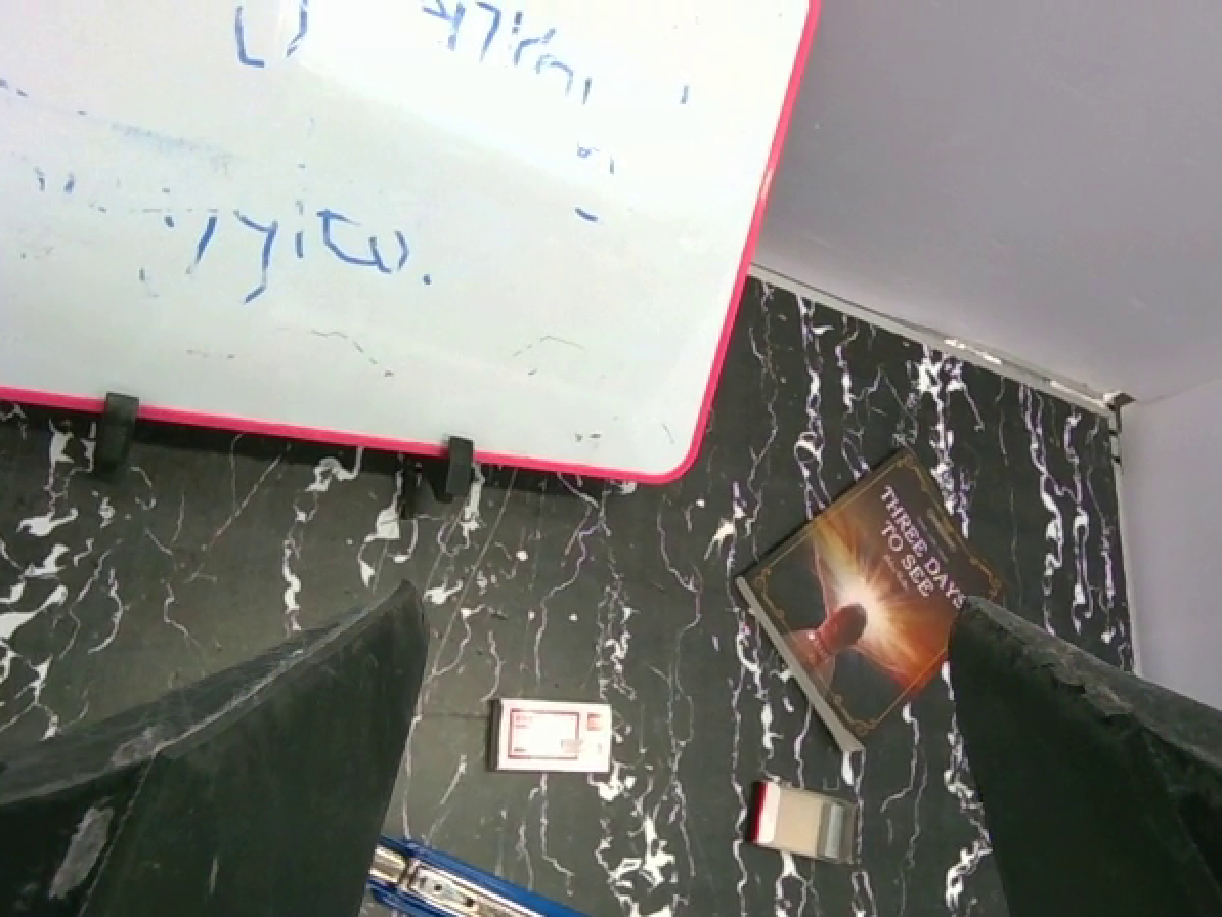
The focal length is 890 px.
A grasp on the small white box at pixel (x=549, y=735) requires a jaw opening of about 4 cm.
